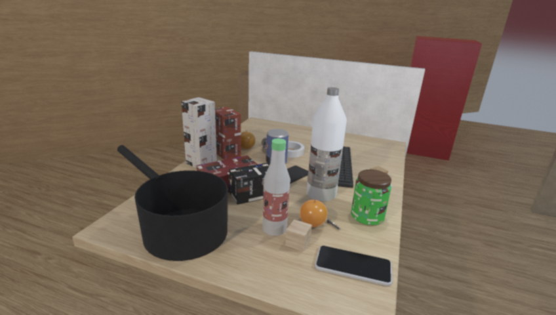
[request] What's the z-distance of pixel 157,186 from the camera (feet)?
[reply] 2.7 ft
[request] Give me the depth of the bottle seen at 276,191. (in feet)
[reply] 2.5 ft
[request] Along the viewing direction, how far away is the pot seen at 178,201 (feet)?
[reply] 2.8 ft
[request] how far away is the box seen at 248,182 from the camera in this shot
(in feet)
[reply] 3.0 ft
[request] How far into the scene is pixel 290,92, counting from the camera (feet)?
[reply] 4.9 ft
